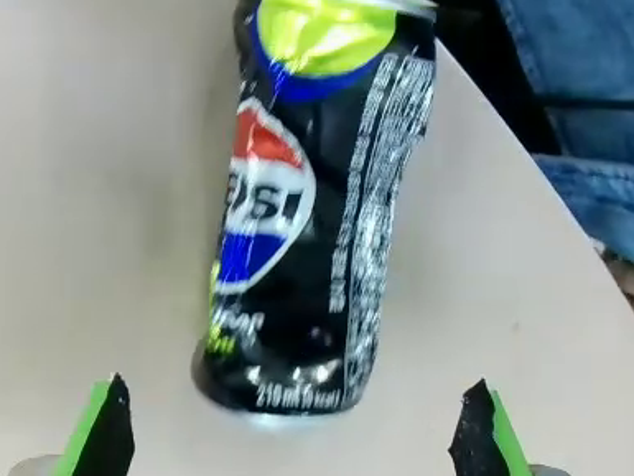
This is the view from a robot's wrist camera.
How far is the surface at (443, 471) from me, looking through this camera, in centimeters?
24.1 cm
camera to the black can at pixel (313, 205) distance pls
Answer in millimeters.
134 mm
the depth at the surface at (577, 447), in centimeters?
26.9 cm
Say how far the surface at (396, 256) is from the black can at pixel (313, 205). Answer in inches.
2.8 in
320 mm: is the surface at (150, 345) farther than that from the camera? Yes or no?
no
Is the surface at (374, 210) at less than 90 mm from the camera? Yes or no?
no
